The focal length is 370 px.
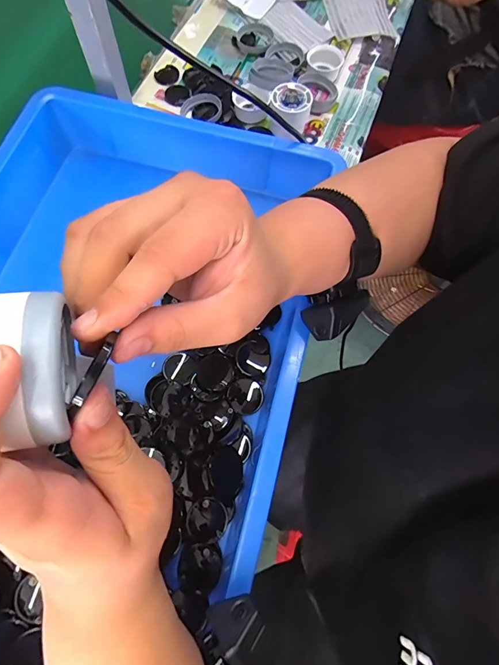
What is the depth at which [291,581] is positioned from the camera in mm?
524

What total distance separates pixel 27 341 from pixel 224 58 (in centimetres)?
62.9

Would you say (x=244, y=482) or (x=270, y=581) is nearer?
(x=244, y=482)

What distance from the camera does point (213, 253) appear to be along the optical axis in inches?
6.49

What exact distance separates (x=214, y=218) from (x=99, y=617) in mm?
191

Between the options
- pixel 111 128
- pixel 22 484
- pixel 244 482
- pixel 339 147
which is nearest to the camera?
pixel 22 484

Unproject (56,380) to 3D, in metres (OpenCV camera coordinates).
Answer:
(-0.064, 0.016, 0.119)

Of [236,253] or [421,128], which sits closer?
[236,253]

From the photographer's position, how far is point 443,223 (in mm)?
327

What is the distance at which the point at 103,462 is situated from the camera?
0.150 metres

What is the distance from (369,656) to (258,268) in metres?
0.297

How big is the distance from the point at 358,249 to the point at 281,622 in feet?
1.540

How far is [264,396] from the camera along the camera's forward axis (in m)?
0.387

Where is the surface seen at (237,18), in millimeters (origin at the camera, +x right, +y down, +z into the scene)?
(-22, -530, 597)

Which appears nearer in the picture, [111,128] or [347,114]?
[111,128]

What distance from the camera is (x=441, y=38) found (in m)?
0.777

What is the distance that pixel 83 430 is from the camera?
140 mm

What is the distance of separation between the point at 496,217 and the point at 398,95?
714 millimetres

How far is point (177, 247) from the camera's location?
0.150 metres

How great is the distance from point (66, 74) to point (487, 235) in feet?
2.109

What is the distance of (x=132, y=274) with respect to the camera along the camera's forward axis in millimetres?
146

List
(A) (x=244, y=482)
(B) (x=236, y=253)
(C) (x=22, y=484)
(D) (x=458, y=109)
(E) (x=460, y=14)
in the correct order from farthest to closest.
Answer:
(D) (x=458, y=109) → (E) (x=460, y=14) → (A) (x=244, y=482) → (B) (x=236, y=253) → (C) (x=22, y=484)

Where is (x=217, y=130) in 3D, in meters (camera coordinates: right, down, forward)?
(-0.038, -0.235, 0.414)
